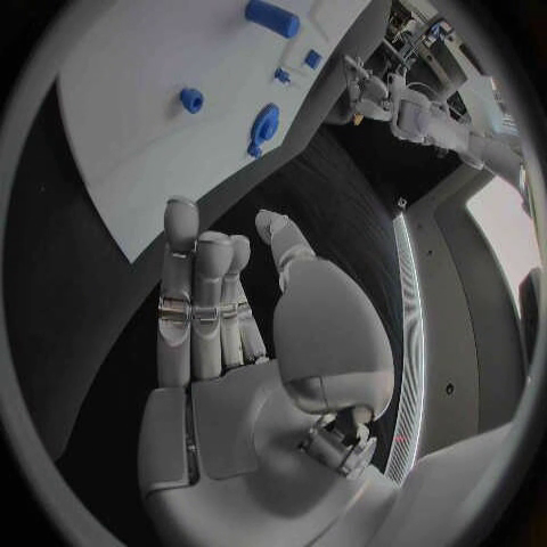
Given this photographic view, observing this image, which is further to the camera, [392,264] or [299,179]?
[392,264]

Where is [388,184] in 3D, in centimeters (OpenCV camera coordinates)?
(189.1, -112.6, 186.3)

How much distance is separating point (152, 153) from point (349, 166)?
2243 mm

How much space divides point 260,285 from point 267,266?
78 millimetres

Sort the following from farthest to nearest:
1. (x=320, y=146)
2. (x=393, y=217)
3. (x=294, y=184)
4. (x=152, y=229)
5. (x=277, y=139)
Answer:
(x=393, y=217), (x=320, y=146), (x=294, y=184), (x=277, y=139), (x=152, y=229)

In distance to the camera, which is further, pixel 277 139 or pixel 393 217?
pixel 393 217

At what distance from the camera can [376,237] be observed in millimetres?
1459

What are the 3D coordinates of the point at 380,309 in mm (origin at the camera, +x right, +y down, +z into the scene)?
(943, 251, 1098)

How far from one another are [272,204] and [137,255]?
2.649 ft

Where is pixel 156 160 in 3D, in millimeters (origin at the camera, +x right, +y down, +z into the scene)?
(-92, -74, 94)

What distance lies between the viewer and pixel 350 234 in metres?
1.17

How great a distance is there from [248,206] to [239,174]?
1.737ft

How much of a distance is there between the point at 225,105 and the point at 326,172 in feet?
4.84

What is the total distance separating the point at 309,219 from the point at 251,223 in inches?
16.37

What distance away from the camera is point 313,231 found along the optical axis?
94.9cm

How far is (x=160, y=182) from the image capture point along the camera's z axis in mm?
115

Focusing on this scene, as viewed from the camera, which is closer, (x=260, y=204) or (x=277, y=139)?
(x=277, y=139)

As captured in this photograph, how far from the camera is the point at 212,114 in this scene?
0.11 meters

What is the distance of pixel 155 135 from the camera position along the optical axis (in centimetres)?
7.7

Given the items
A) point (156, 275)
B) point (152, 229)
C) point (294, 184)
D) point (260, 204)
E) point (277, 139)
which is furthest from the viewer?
point (294, 184)

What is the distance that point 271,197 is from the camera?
2.890ft

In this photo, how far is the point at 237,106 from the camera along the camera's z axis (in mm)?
133

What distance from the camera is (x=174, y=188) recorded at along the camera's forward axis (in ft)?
0.46
